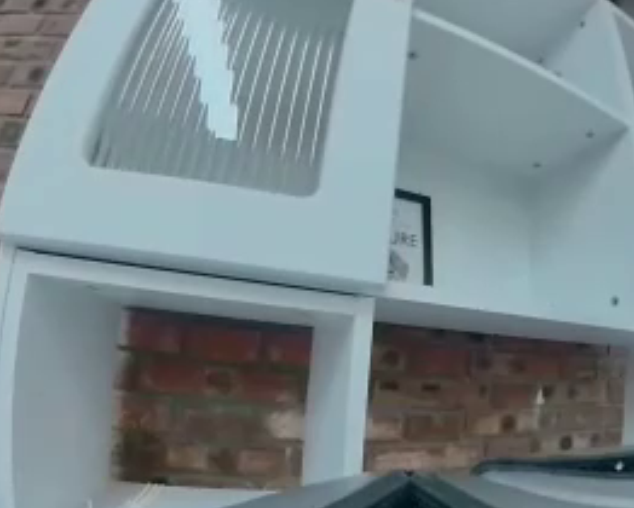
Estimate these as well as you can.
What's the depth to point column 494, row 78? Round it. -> 42 cm
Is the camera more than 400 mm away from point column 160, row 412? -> Yes
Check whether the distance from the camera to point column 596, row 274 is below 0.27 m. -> No
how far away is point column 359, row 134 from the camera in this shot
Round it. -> 29 cm
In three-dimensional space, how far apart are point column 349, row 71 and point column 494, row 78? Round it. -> 24 cm
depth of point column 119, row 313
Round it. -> 46 cm
